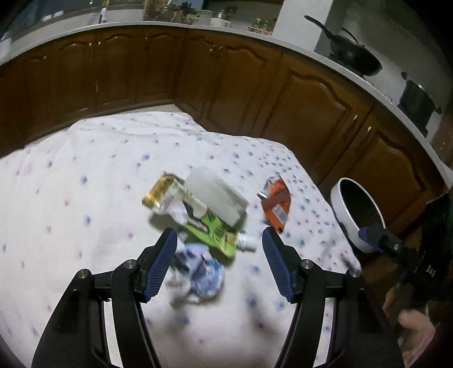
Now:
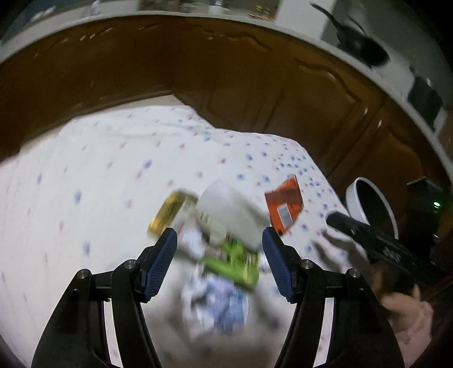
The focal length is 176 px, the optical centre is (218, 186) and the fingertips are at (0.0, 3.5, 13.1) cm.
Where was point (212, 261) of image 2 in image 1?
[192, 230]
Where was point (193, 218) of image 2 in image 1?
[180, 195]
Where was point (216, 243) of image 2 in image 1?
[198, 216]
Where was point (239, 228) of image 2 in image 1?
[218, 206]
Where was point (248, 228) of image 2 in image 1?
[226, 206]
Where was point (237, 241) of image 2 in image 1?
[216, 216]
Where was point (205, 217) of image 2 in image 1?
[189, 195]
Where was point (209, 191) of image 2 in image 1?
[195, 174]
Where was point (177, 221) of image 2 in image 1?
[167, 196]
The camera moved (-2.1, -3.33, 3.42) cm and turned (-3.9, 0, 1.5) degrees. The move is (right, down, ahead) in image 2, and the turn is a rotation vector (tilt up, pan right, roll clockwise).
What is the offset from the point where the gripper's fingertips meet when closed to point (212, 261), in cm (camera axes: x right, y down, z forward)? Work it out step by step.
In image 1: (192, 230)
Lens distortion: too large to triangulate
Estimated depth ≈ 15.0 cm
Right of the camera ≈ -0.6 cm
Down from the camera ≈ 6.9 cm
Offset = (right, down, depth) − fingertips = (-0.6, 6.9, 15.0) − (0.0, 3.5, 13.1) = (-0.6, 3.4, 1.9) cm
Is that point where the fingertips would close? no
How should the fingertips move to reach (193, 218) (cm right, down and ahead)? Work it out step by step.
In image 1: (180, 195)
Lens distortion: small
With the camera's turn undone = (180, 195) rotated by (3.9, 0, -1.5) degrees = (180, 184)
Disparity in y = 184 − 218 = -34 px
Pixels from centre = 184 − 186 = -2 px
Depth = (focal length × move down − pixels from centre × move ahead) / disparity = (176 × (-3.33) − (-2) × 3.42) / (-34) = (-586.08 − (-6.84)) / (-34) = -579.24 / (-34) = 17.0 cm
Right of the camera = (x − centre x) × depth / focal length = (193 − 218) × 17.0 / 176 = -2.4 cm
Down from the camera = (y − centre y) × depth / focal length = (218 − 186) × 17.0 / 176 = 3.1 cm
Offset = (right, down, depth) − fingertips = (-2.4, 3.1, 17.0) − (0.0, 3.5, 13.1) = (-2.4, -0.4, 3.9) cm
Is that point where the fingertips would close? no
